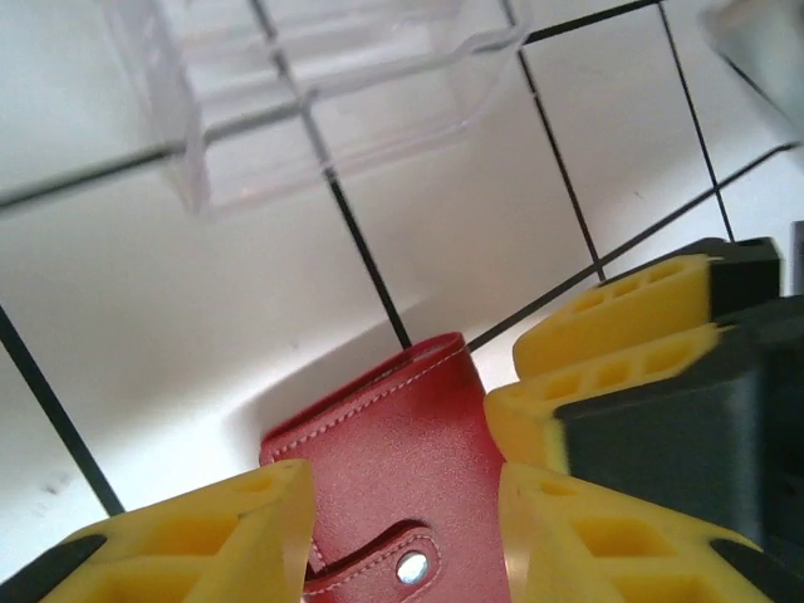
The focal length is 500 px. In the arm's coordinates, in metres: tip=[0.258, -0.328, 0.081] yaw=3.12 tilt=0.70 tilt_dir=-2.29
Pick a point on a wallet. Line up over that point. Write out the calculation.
Wallet: at (406, 459)
Where the gripper would land: (314, 433)
Error right in the picture ≈ 0.028 m
Error up in the picture ≈ -0.010 m
Picture right, in the arm's axes = (cos(yaw), sin(yaw)) = (cos(3.12), sin(3.12)) = (-1.000, 0.022)
Picture up, in the arm's axes = (-sin(yaw), cos(yaw)) = (-0.022, -1.000)
Move = error right × picture right + error up × picture up = 0.028 × (-1.000, 0.022) + (-0.010) × (-0.022, -1.000) = (-0.028, 0.011) m
Target = tip + move = (0.258, -0.328) + (-0.028, 0.011) = (0.230, -0.317) m
Length of the move = √((-0.028)² + 0.011²) = 0.030 m
Lined up to begin with (within 0.02 m)? 0.030 ≥ 0.02, so no
